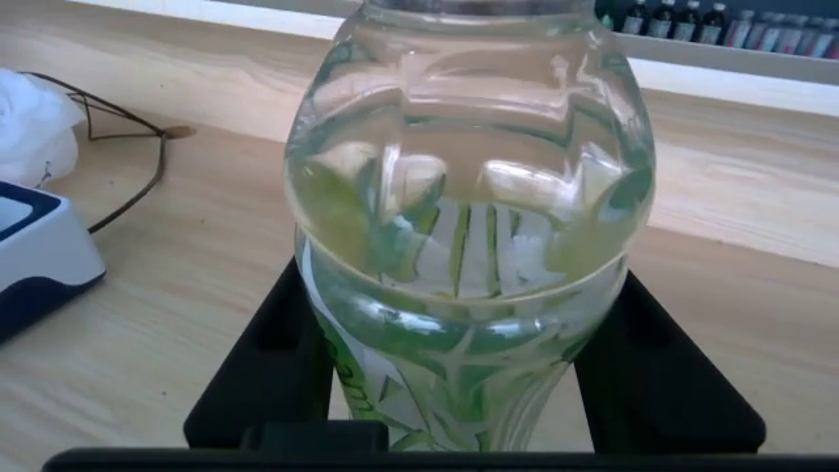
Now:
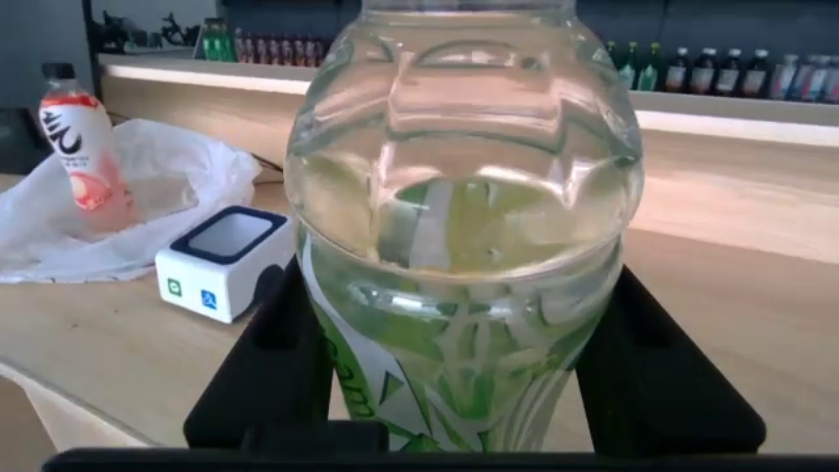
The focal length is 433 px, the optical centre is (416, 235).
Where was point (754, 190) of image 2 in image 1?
[724, 167]
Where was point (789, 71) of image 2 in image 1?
[744, 28]
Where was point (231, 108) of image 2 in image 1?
[68, 31]
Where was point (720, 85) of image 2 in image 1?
[676, 38]
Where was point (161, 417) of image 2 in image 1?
out of view
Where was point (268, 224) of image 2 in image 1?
[27, 210]
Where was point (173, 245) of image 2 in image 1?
out of view
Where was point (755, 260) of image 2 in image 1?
[717, 254]
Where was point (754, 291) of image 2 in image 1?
[716, 300]
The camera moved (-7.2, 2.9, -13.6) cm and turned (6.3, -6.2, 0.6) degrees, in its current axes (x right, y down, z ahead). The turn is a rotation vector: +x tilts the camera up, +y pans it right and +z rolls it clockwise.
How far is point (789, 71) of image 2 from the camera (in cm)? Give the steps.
Same point in image 1: (744, 28)
Lens distortion: small
Corrected for the turn = (744, 28) rotated by (-6.3, 6.2, -0.6) degrees = (804, 64)
Shift in x = 804 − 789 = 15 px
Pixels from centre = 804 − 416 = 388 px
Depth = (focal length × move right − pixels from centre × move ahead) ÷ shift = (433 × (-7.2) − 388 × (-13.6)) ÷ 15 = (-3117.6 − (-5276.8)) ÷ 15 = 2159.2 ÷ 15 = 143.9 cm
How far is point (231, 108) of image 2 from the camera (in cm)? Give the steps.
Same point in image 1: (68, 31)
Lens distortion: small
Corrected for the turn = (68, 31) rotated by (-6.3, 6.2, -0.6) degrees = (150, 102)
Shift in x = 150 − 231 = -81 px
Pixels from centre = 150 − 416 = -266 px
Depth = (focal length × move right − pixels from centre × move ahead) ÷ shift = (433 × (-7.2) − (-266) × (-13.6)) ÷ (-81) = (-3117.6 − 3617.6) ÷ (-81) = -6735.2 ÷ (-81) = 83.2 cm
